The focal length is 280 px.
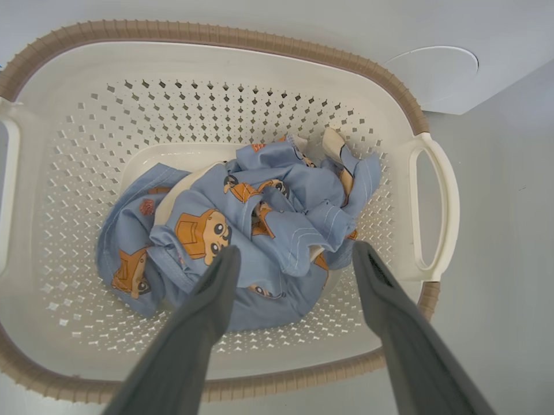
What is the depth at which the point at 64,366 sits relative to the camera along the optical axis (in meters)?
0.176

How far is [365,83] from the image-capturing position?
0.698 feet

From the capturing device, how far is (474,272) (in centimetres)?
34.7

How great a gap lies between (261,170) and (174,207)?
8.0 centimetres

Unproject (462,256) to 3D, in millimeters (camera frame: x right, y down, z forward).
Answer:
(242, 65, 347)

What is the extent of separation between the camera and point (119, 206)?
265 millimetres

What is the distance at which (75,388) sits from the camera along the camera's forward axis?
0.161 metres

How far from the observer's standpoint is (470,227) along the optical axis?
13.92 inches

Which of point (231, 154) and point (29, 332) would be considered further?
point (231, 154)

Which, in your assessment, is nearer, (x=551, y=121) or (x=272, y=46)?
(x=272, y=46)

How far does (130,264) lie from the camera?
26.1cm

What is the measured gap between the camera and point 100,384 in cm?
17.3

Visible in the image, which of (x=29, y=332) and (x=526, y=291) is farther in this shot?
(x=526, y=291)

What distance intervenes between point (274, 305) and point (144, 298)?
0.389ft

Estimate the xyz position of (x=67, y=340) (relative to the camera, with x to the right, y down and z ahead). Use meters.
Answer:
(-0.140, 0.090, 0.198)

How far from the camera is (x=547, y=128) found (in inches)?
15.63

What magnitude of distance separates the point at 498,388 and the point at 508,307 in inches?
4.11

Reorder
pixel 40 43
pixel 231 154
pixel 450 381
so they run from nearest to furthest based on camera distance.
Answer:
pixel 450 381 → pixel 40 43 → pixel 231 154

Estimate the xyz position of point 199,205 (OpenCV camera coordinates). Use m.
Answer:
(-0.063, -0.001, 0.237)

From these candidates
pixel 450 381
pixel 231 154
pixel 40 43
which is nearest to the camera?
pixel 450 381

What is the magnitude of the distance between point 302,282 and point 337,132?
0.496 ft

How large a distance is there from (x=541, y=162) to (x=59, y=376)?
1.950 feet

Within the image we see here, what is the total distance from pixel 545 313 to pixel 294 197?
411mm
